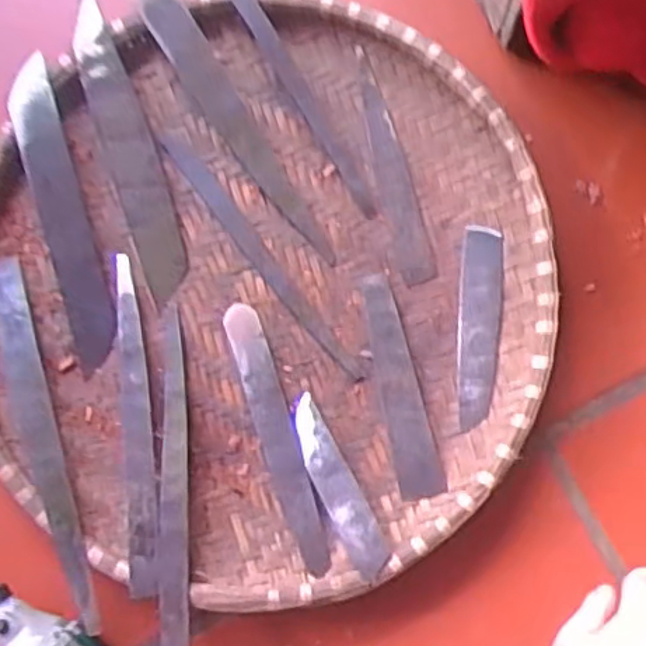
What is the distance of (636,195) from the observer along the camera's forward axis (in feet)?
1.462

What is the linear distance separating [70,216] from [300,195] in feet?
0.432

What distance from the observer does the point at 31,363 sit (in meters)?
0.447

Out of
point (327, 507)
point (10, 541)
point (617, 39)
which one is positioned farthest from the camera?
point (10, 541)

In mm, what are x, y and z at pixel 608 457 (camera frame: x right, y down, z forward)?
(173, 81, 466)

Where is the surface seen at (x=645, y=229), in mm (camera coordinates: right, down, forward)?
(183, -53, 443)

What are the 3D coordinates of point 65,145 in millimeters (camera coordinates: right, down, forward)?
(-147, -101, 459)

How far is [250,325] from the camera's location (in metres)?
0.456

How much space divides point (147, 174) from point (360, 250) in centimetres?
13.0

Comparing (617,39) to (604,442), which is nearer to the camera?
(617,39)

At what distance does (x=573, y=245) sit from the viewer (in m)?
0.449

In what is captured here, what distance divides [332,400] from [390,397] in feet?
0.109

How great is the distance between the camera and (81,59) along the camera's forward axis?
1.492 ft

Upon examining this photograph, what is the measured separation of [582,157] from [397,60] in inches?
4.69

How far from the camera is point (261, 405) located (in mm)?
453

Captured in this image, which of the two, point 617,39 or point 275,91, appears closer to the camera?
point 617,39

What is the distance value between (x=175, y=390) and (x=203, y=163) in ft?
0.436

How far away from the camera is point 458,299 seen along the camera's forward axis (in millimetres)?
448

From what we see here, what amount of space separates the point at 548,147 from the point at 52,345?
309 millimetres

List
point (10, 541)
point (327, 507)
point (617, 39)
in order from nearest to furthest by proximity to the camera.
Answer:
point (617, 39) → point (327, 507) → point (10, 541)

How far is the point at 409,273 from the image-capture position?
454mm

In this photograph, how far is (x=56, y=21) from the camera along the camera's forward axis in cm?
45.6

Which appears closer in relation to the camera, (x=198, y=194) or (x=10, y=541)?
(x=198, y=194)
